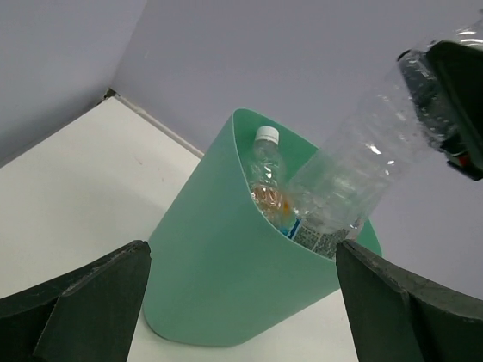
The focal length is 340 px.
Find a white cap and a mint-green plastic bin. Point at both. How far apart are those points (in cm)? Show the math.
White cap: pixel (266, 132), depth ≈ 42.3 cm
Mint-green plastic bin: pixel (230, 278), depth ≈ 34.2 cm
Difference across the image ≈ 17.1 cm
Depth difference = 42.3 - 34.2 = 8.1 cm
Straight-line distance = √(difference across the image² + depth difference²) = √(17.1² + 8.1²) = 18.9 cm
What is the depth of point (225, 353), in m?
0.486
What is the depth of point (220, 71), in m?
0.678
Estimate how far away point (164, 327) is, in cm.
41.9
